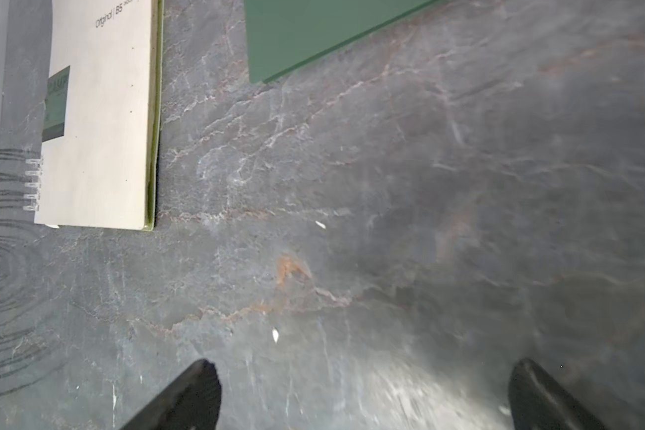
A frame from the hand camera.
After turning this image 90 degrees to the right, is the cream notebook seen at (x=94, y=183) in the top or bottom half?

Top.

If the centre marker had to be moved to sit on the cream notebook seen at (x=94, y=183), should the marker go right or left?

Left.

